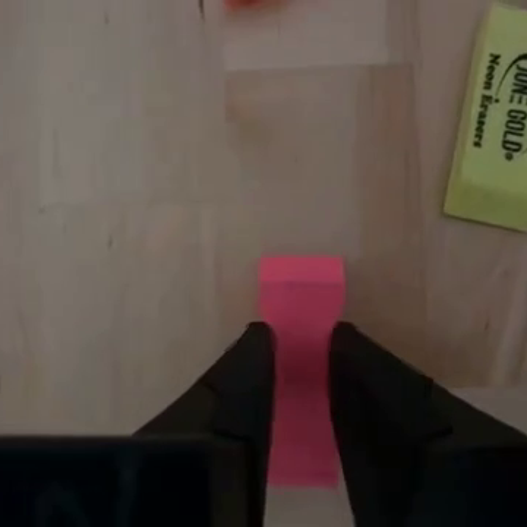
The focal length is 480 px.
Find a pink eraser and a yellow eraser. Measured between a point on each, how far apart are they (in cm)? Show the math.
Pink eraser: pixel (300, 280), depth: about 10.4 cm
Yellow eraser: pixel (502, 160), depth: about 10.6 cm
Gap across the image: about 5.3 cm
Depth gap = 10.6 - 10.4 = 0.2 cm
Straight-line distance = sqrt(gap across the image^2 + depth gap^2) = sqrt(5.3^2 + 0.2^2) = 5.3 cm
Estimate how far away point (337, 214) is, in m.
0.111
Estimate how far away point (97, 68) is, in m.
0.116
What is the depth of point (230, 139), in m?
0.113
